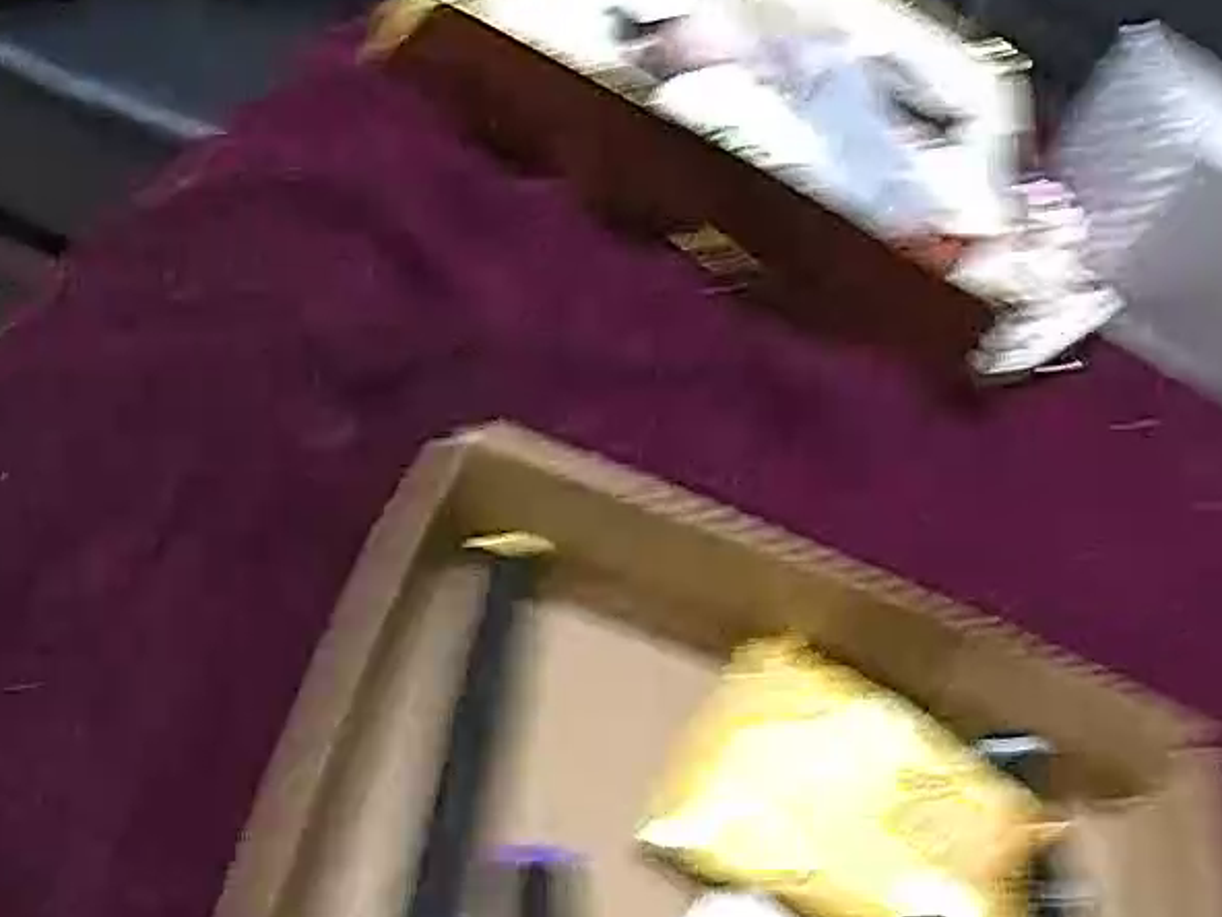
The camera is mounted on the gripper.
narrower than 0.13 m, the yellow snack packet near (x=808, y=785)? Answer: yes
